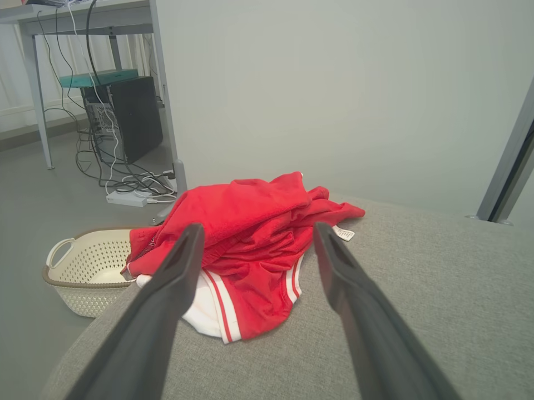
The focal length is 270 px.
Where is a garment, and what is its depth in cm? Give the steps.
Location: (256, 214)
Edge pixels: (182, 194), (297, 280)
Span in pixels = sqrt((297 - 182)**2 + (280 - 194)**2) = 144 px
Actual span ~ 16.8 cm
Depth = focal length * actual span / span in pixels = 270 * 16.8 / 144 = 31.5 cm
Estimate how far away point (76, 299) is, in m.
0.639
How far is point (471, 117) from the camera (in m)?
0.607
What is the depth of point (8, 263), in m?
0.919
